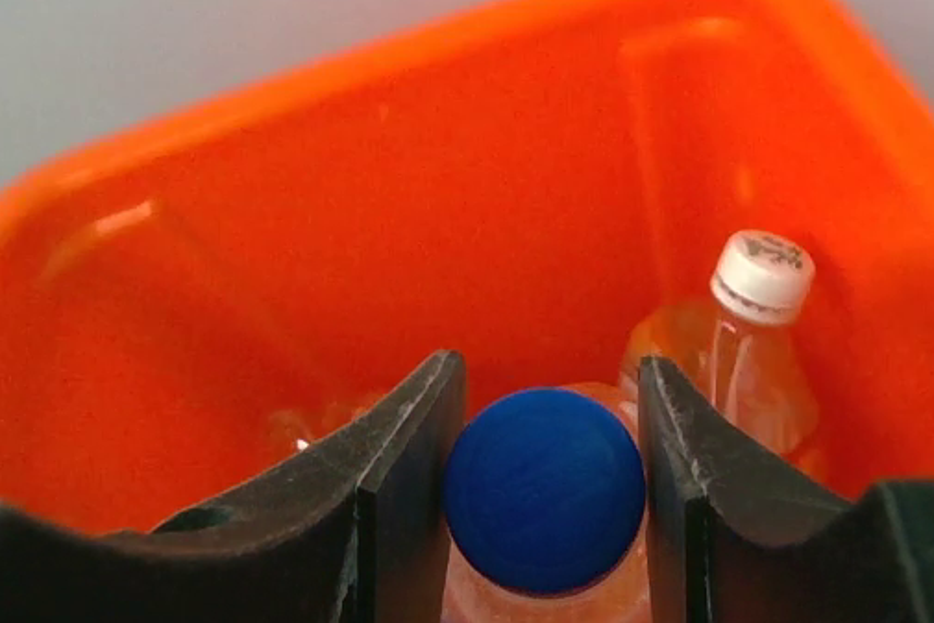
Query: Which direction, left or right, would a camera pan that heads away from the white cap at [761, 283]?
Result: Left.
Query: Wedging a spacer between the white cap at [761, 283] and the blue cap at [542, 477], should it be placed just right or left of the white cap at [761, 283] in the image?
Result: Left.
